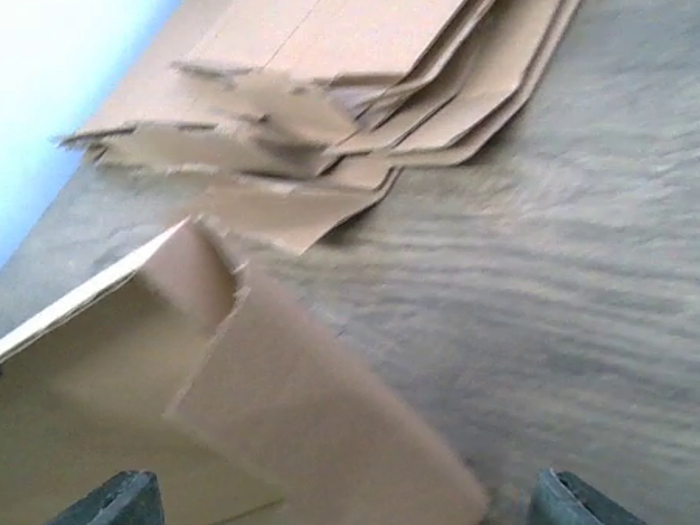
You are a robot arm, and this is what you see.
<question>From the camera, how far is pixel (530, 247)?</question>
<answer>259 mm</answer>
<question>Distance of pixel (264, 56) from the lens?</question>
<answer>497 mm</answer>
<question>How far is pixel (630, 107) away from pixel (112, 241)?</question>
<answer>411 mm</answer>
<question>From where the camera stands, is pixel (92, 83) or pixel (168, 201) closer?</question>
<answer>pixel (168, 201)</answer>
